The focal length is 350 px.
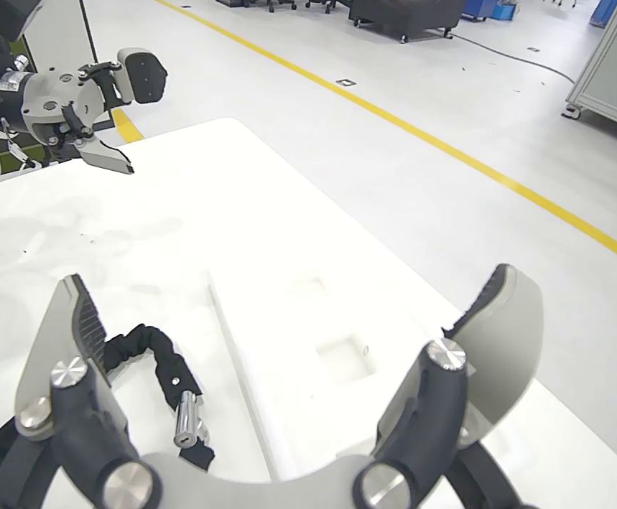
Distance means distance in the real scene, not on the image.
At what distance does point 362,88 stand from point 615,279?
1.880m

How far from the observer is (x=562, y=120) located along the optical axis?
98.39 inches

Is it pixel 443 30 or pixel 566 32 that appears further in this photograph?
pixel 566 32

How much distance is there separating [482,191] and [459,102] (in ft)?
3.601

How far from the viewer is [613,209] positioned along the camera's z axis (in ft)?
5.859

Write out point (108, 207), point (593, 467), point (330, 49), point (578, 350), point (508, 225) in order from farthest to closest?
point (330, 49) > point (508, 225) > point (578, 350) > point (108, 207) > point (593, 467)

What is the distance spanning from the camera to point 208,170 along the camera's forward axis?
571 millimetres

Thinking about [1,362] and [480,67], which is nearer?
[1,362]

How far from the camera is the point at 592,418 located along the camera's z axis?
101.3 cm

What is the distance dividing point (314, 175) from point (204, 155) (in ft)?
3.703

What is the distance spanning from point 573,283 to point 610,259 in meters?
0.300

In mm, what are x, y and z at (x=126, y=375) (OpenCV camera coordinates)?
(-189, 125, 333)

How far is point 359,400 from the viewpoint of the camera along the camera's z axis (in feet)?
1.020

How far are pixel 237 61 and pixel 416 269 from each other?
2.273 m

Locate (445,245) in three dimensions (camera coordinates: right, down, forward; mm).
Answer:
(548, -33, 1453)

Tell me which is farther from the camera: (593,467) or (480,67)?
(480,67)

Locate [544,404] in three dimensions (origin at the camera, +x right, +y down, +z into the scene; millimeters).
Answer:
(236, 152, 356)

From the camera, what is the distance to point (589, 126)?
2.492 m

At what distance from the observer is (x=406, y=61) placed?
9.979 ft

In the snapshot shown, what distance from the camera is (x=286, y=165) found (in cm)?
59.3

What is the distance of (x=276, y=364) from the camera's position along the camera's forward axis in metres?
0.321

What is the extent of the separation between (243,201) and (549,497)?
48.4cm

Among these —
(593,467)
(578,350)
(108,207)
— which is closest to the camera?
(593,467)
